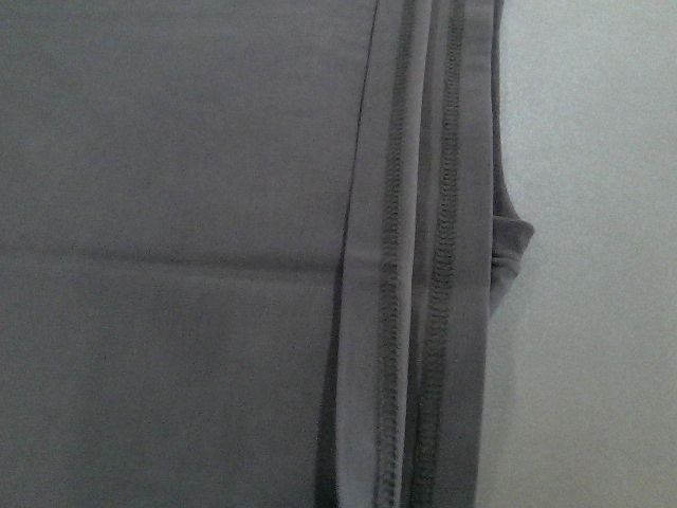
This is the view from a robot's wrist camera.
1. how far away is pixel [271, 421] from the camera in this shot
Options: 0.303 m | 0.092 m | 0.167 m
0.167 m
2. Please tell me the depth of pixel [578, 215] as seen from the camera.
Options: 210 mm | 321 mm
210 mm
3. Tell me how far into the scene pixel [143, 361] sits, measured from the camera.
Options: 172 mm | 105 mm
172 mm
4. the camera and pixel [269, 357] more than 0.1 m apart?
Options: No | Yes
Yes
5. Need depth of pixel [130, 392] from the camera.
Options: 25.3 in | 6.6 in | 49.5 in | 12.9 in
6.6 in
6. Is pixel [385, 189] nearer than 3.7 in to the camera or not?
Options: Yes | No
No
